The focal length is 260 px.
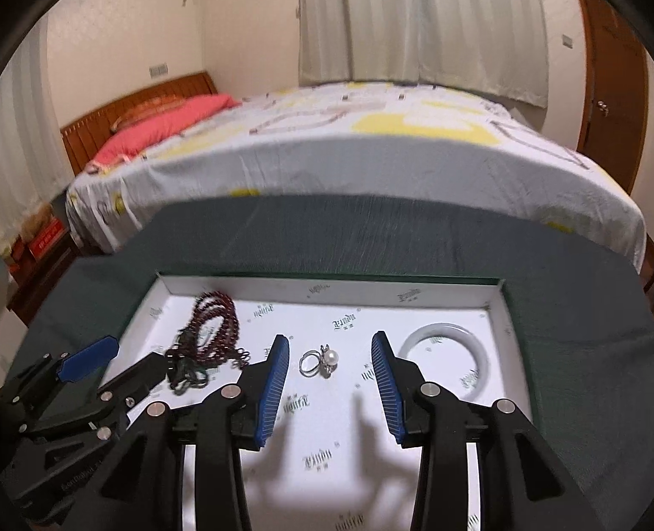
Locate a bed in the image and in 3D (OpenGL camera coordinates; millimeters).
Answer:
(349, 155), at (34, 173, -381)

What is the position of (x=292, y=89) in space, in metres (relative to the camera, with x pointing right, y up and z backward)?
(-0.237, 1.205, -1.472)

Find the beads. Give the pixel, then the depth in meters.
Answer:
(213, 324), 0.217 meters

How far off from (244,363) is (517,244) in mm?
332

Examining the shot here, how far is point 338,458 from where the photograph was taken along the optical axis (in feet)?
0.421

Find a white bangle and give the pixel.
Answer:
(448, 358)

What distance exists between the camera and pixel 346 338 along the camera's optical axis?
0.193 meters

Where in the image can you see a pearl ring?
[320, 361]

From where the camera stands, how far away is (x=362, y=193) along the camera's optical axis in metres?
0.398

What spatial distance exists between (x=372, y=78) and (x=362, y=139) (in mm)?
1394

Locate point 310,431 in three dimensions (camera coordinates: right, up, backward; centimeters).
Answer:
(-1.1, -10.8, -14.3)

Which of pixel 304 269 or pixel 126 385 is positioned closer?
pixel 126 385

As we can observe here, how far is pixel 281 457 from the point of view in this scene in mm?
131

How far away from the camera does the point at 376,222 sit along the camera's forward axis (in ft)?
1.070

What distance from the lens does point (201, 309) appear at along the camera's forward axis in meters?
0.217

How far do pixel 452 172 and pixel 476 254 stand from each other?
0.146 meters

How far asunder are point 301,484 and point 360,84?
5.518 ft

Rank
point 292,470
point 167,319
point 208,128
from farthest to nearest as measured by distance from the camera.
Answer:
point 208,128
point 167,319
point 292,470

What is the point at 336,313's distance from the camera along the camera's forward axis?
0.211 m

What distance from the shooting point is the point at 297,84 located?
1535mm

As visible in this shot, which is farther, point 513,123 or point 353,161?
point 513,123
